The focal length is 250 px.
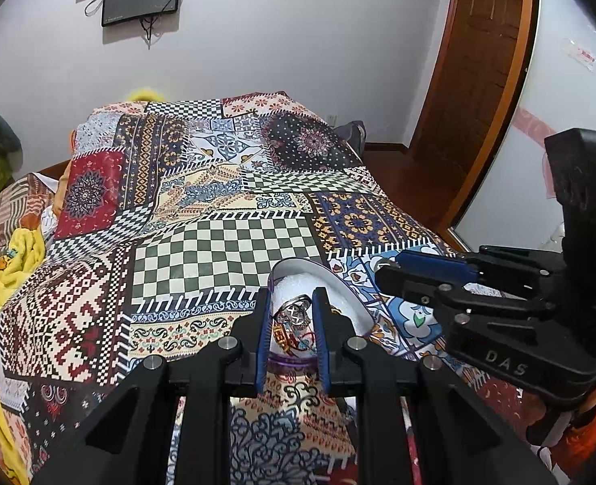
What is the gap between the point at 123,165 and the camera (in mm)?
424

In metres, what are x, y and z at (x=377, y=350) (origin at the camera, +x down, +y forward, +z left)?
(0.036, 0.075, -0.027)

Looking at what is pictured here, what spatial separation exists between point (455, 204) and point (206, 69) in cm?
149.1

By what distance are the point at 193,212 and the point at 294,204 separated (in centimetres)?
13.4

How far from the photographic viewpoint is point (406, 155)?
2018mm

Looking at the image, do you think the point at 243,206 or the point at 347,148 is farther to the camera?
the point at 347,148

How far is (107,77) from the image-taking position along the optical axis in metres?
0.77

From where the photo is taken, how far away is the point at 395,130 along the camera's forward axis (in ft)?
6.19

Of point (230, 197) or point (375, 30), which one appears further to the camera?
point (375, 30)

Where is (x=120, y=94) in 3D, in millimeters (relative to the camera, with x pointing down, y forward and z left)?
(-773, 887, 941)

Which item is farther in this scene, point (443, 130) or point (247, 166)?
point (443, 130)

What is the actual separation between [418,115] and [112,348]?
2327 millimetres

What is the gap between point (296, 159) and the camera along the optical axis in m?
0.59

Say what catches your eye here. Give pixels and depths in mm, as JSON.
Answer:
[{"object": "wooden door", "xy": [474, 74], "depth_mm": 1126}, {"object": "silver ornament", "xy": [293, 314], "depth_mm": 192}]

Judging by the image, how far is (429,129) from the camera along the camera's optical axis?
1701mm

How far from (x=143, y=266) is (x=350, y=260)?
22.7 centimetres

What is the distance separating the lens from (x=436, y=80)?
1.46 metres

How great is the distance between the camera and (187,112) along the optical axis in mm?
616
